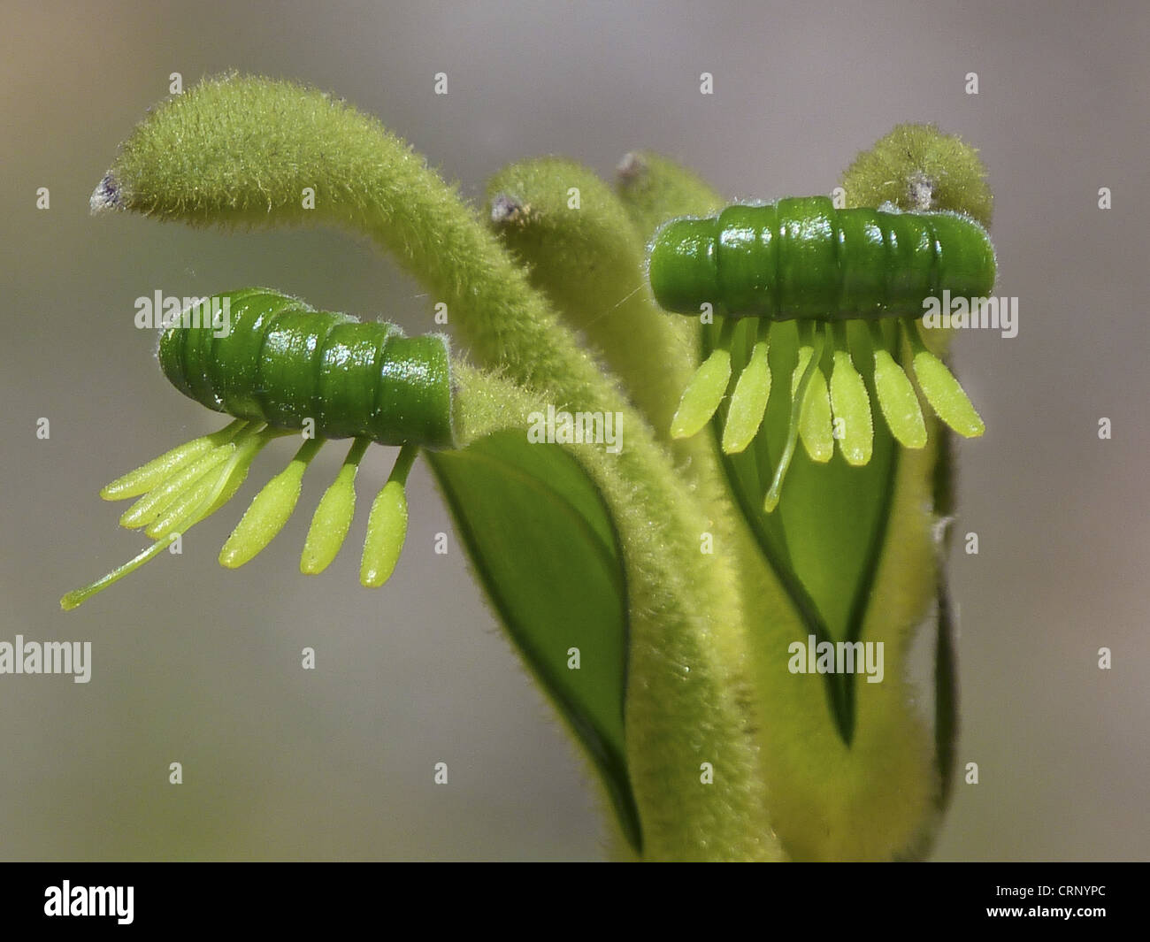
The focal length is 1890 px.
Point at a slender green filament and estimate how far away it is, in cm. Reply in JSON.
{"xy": [794, 421], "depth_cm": 12.6}
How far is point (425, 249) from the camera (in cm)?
13.9
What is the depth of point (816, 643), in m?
0.135
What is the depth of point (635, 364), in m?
0.153
